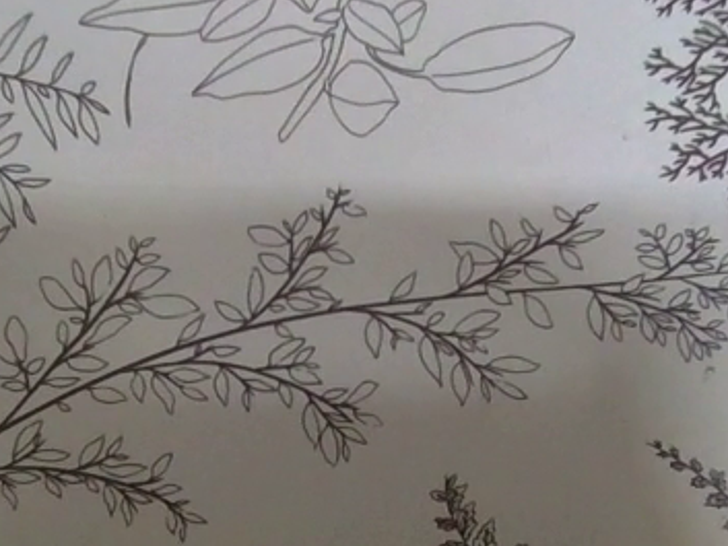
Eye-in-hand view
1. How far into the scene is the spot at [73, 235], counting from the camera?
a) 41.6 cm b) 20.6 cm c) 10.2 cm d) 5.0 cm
c
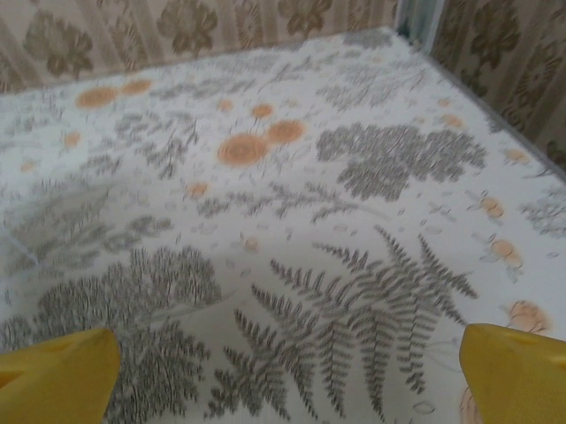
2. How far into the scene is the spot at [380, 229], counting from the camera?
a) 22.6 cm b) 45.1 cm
a
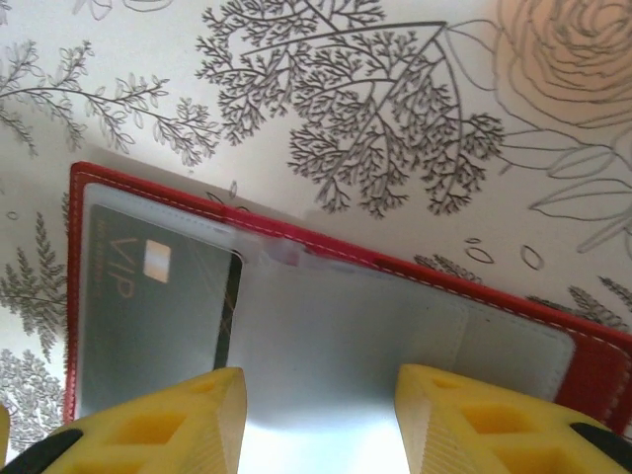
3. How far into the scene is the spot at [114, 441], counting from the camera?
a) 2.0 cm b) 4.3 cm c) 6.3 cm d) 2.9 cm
c
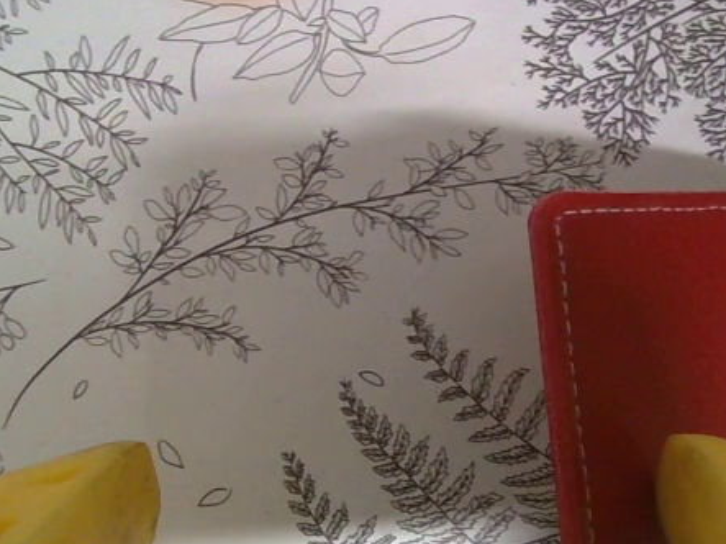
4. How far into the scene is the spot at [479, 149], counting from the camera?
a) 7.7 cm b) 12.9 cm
b
